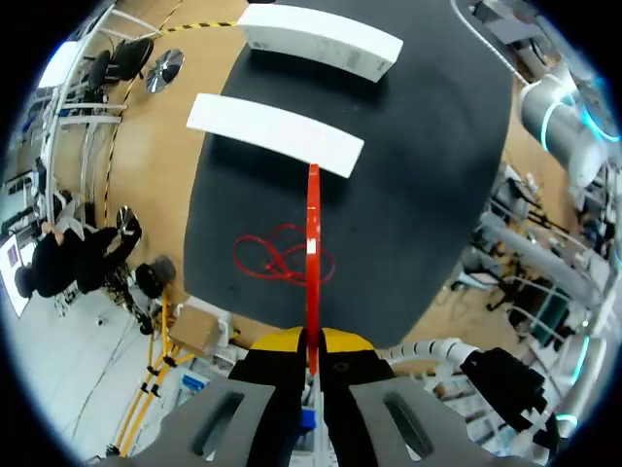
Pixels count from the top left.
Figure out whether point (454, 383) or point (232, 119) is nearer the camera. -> point (232, 119)
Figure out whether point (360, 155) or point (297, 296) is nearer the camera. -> point (360, 155)
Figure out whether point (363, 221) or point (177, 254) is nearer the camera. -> point (363, 221)
